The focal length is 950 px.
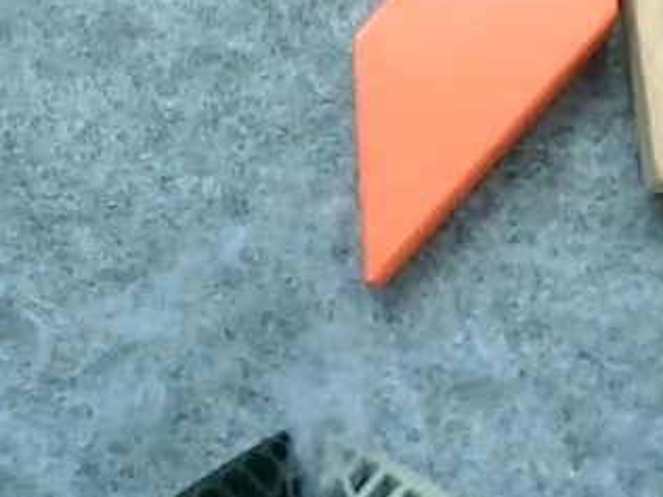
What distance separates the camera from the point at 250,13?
144 millimetres

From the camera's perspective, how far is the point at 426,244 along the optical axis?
13.5 centimetres

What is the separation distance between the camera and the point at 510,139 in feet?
0.415

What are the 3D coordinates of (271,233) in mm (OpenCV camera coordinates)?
(-9, -2, 139)

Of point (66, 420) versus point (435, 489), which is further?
point (66, 420)

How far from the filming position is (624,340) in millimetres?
129

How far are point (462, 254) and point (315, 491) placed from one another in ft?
0.129

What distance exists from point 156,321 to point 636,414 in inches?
2.75

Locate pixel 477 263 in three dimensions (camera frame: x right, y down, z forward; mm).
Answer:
(21, 2, 134)

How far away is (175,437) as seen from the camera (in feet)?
0.451

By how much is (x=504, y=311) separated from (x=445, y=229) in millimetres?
14

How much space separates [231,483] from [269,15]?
69 mm

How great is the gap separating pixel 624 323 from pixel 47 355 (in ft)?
0.276

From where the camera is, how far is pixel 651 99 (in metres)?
0.123

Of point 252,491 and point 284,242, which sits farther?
point 284,242

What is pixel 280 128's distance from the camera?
141 mm

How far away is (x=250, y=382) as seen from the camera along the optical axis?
5.39 inches

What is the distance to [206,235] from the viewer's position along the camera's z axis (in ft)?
0.462

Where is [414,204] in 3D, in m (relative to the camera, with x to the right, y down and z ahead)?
(0.011, -0.006, 0.126)

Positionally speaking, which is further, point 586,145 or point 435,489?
point 586,145
